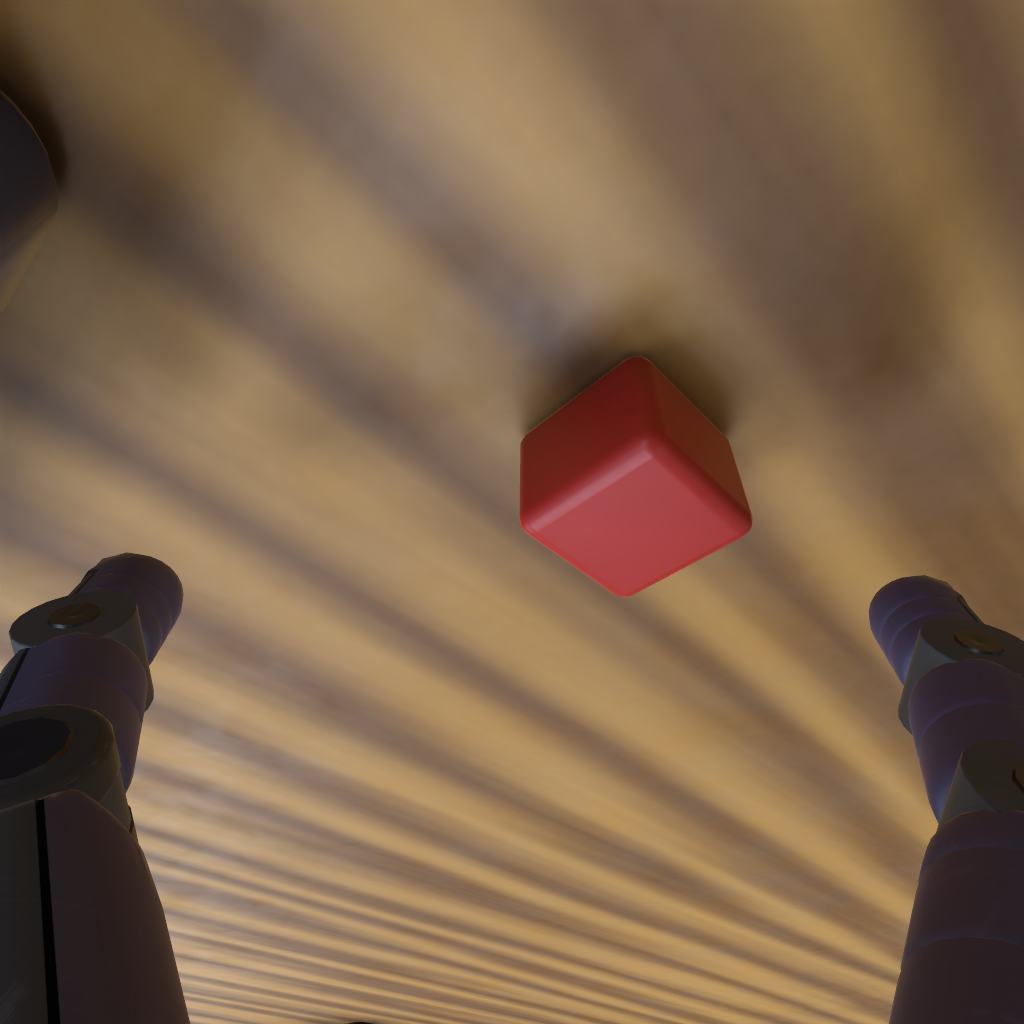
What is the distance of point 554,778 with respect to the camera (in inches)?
11.65

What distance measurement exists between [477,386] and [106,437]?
8.9cm

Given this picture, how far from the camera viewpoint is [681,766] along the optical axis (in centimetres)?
28.6

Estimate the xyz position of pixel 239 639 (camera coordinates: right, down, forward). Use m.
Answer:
(-0.087, 0.041, 0.224)

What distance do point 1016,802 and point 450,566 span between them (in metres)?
0.141

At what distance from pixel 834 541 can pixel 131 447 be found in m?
0.178

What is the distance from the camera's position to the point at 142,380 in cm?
15.3

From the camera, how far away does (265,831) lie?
34.6cm

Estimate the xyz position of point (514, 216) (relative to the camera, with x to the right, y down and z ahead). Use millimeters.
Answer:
(0, -53, 126)

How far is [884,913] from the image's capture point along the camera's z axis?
1.404ft

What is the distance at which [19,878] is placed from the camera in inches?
2.50

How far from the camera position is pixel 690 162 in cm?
11.9

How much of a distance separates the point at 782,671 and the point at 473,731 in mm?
114

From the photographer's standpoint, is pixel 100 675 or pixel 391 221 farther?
pixel 391 221

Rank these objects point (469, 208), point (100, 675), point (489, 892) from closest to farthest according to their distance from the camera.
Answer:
point (100, 675), point (469, 208), point (489, 892)

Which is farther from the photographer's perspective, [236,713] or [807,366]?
[236,713]

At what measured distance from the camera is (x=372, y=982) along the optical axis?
1.953 ft

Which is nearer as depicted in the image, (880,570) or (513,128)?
(513,128)

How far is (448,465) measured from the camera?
0.169 m

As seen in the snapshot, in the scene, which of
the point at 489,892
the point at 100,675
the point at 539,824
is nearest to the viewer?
the point at 100,675

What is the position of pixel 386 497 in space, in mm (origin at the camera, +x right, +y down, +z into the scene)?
(-32, -4, 177)

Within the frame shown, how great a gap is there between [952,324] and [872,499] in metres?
0.049

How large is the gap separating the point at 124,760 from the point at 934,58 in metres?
0.154
